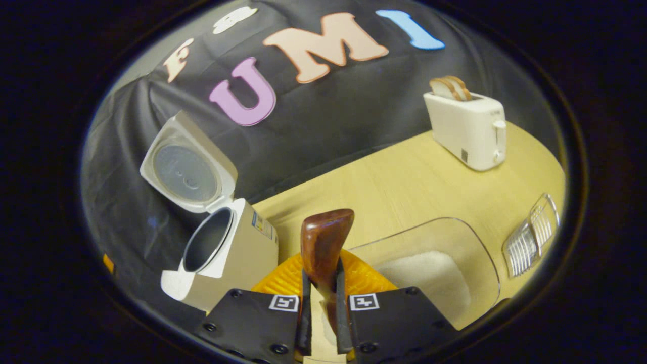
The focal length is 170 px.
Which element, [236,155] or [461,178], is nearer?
[461,178]

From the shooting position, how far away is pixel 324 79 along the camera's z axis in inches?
16.92

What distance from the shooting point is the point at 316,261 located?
0.087 meters

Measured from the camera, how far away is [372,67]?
0.385 meters

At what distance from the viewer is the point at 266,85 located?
17.29 inches

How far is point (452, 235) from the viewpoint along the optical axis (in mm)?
200

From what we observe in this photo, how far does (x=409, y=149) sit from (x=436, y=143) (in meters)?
0.099

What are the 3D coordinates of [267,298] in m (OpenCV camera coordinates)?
(-0.030, 0.068, 0.063)

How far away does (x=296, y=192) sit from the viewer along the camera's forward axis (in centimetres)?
54.5

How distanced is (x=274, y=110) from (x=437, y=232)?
626 millimetres

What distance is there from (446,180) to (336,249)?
0.346m

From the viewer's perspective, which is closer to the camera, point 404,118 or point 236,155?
point 404,118

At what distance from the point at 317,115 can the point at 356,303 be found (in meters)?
0.583

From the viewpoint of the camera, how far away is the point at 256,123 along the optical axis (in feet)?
1.782

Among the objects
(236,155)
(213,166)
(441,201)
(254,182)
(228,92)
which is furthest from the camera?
(254,182)

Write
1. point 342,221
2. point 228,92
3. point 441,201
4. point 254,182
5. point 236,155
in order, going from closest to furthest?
1. point 342,221
2. point 441,201
3. point 228,92
4. point 236,155
5. point 254,182

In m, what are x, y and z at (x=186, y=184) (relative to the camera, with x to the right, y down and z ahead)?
(-0.293, -0.004, 0.253)

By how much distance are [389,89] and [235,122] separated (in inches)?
23.84

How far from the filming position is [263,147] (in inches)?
24.16

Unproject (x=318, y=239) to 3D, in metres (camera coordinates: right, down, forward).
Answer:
(-0.003, 0.033, 0.082)

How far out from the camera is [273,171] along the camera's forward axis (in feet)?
2.266

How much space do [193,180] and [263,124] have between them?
0.393 m

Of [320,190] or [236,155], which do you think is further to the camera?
[236,155]
